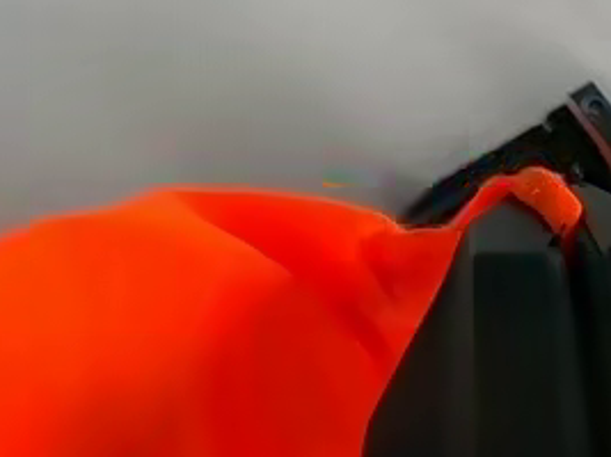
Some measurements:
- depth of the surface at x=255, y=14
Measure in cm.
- Looks like 28cm.
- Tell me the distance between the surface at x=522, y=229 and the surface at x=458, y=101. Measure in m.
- That's roughly 0.21m.
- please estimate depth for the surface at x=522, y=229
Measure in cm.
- Maybe 8cm.
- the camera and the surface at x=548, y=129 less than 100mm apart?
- No.
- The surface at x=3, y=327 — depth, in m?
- Somewhere near 0.17m.
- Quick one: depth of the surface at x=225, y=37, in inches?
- It's about 11in away.
